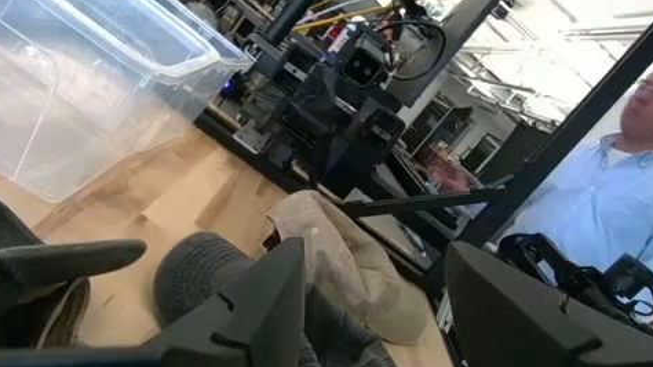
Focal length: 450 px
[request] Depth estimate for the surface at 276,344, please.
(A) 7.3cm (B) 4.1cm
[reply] (A) 7.3cm
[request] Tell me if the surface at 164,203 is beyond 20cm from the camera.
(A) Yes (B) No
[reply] (A) Yes
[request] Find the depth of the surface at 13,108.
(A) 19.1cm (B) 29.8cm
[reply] (B) 29.8cm
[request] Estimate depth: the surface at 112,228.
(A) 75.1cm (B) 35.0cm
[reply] (B) 35.0cm
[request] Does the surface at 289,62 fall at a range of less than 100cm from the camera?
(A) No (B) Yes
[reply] (B) Yes
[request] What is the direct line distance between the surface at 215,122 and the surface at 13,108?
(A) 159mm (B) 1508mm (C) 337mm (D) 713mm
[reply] (C) 337mm
